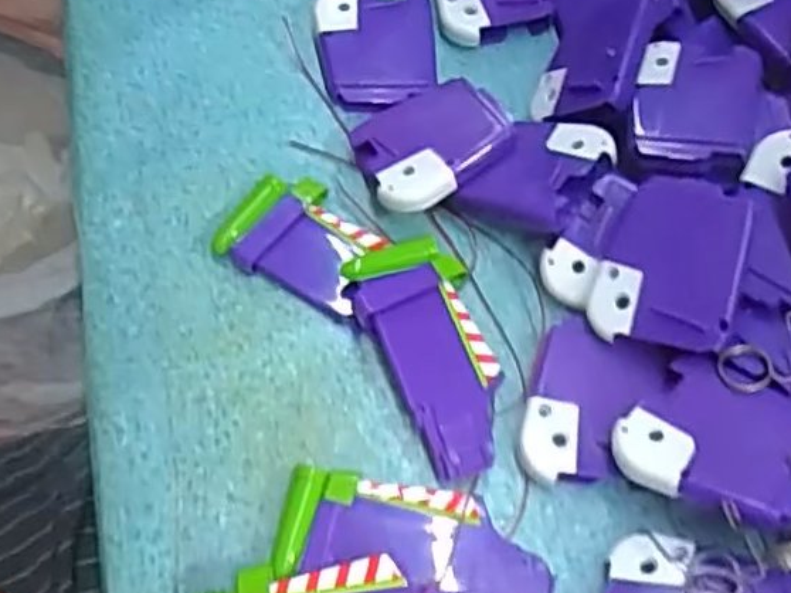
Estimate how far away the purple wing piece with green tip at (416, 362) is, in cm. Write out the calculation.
Edges: (368, 251), (483, 472)
Actual size: about 9.0 cm
Size in pixels = sqrt((483 - 368)^2 + (472 - 251)^2) = 249 px
Focal length: about 920 px
Depth = focal length * actual size / size in pixels = 920 * 9.0 / 249 = 33.3 cm
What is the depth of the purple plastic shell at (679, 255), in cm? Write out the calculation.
Edges: (689, 179), (656, 347)
Actual size: about 6.1 cm
Size in pixels = sqrt((689 - 656)^2 + (347 - 179)^2) = 171 px
Depth = focal length * actual size / size in pixels = 920 * 6.1 / 171 = 32.8 cm
